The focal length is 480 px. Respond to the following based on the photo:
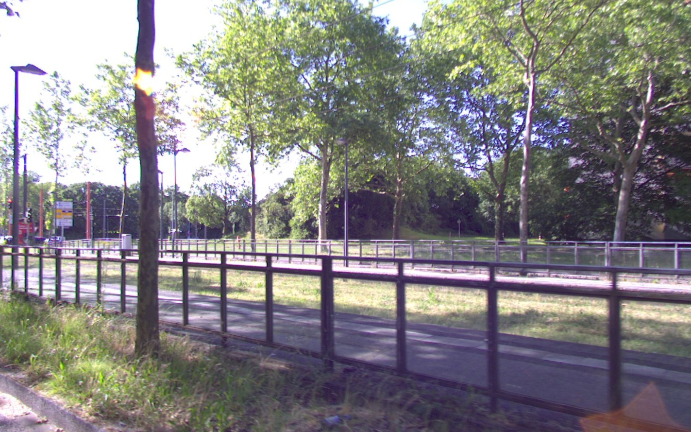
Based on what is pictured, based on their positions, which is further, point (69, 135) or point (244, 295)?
point (69, 135)

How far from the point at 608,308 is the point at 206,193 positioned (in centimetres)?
6210

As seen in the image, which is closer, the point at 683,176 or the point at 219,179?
the point at 683,176

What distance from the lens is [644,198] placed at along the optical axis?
32343 millimetres

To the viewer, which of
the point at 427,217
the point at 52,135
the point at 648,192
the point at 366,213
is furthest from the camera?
the point at 427,217

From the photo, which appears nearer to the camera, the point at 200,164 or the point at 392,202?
the point at 392,202

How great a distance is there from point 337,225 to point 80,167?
77.8ft

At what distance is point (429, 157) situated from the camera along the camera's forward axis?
40.4 meters

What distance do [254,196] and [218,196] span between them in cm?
481

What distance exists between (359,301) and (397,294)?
1391 mm

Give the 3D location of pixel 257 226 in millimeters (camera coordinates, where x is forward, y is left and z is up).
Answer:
(58013, 10671, -1203)

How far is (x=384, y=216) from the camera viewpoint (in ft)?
165

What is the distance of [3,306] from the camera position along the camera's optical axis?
766cm

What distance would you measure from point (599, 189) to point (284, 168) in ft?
77.5

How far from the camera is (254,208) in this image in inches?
2427

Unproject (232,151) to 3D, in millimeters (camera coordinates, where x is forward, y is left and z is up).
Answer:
(37225, 8729, 4833)

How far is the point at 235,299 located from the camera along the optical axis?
1028 centimetres

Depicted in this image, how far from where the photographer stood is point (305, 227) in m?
49.8

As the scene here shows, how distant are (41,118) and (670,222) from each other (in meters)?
46.4

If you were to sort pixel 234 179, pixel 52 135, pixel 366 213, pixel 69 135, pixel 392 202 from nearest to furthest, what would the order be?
pixel 52 135
pixel 69 135
pixel 366 213
pixel 392 202
pixel 234 179

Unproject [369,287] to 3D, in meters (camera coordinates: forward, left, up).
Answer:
(13.11, -0.65, -1.87)

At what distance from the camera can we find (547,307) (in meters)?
9.23

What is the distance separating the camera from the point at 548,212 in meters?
36.5
